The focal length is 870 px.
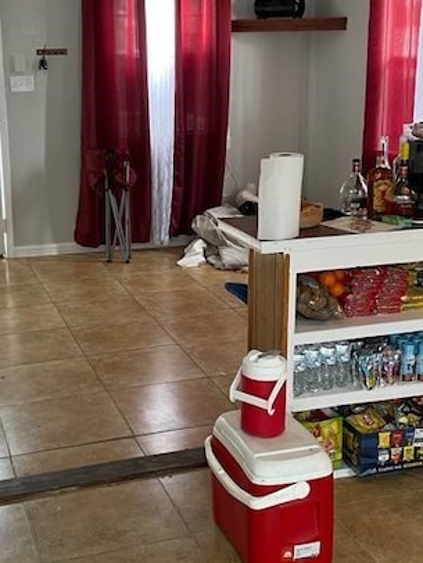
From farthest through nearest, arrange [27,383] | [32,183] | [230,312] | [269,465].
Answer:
[32,183]
[230,312]
[27,383]
[269,465]

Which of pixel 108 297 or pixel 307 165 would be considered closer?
pixel 108 297

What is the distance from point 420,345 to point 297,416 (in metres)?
0.52

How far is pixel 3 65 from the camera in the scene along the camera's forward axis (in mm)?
6009

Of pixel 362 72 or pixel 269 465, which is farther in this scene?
pixel 362 72

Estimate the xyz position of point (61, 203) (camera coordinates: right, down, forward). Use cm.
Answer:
(-111, -58, 640)

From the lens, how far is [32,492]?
10.1ft

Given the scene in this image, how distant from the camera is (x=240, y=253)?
6213 millimetres

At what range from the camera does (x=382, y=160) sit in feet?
10.7

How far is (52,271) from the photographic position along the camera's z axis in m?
6.02

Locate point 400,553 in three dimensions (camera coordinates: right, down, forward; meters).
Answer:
(0.58, 0.83, 2.71)

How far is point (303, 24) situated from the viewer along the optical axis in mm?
6103

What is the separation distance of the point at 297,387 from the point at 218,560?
68 cm

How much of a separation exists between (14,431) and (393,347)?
5.09 ft

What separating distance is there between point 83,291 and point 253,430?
122 inches

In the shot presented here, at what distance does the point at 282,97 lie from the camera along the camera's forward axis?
674 centimetres

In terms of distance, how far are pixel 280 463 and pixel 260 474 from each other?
7 centimetres

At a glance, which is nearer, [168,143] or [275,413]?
[275,413]

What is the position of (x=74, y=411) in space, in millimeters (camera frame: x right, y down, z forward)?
(-590, 555, 3758)

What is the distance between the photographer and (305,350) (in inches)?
121

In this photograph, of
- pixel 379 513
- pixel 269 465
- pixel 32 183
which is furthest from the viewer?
pixel 32 183

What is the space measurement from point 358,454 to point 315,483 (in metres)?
0.64

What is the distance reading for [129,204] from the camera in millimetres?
6278
